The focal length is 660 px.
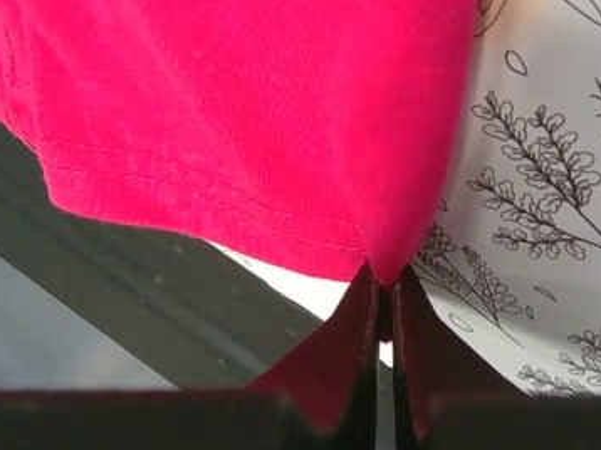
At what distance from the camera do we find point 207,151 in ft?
0.49

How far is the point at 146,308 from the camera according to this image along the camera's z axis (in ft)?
0.85

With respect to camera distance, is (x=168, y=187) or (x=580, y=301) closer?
(x=580, y=301)

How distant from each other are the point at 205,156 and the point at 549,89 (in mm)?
81

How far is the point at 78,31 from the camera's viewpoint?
0.15 meters

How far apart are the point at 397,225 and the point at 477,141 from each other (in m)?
0.02

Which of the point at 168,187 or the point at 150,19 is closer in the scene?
the point at 150,19

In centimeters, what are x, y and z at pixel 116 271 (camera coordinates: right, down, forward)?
(-6.6, 1.7, 25.4)

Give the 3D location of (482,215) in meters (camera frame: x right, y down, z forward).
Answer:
(0.035, -0.002, 0.124)

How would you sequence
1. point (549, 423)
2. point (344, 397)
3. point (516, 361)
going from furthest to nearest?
point (516, 361)
point (344, 397)
point (549, 423)

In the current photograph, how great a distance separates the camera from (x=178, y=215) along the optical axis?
0.17 meters

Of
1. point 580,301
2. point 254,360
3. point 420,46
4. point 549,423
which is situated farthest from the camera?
point 254,360

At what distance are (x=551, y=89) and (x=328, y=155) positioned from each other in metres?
0.05

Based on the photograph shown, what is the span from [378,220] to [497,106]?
0.108 ft

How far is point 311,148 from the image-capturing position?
0.429ft

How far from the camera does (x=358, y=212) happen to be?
13.1 centimetres

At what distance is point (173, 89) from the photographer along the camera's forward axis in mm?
143

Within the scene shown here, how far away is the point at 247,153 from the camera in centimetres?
13.9

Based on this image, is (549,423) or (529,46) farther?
(529,46)

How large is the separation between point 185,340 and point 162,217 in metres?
0.10

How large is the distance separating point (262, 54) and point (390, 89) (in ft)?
0.09

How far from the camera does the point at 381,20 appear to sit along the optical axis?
10.2 centimetres

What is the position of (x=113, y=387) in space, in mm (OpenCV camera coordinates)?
(-96, 84, 363)
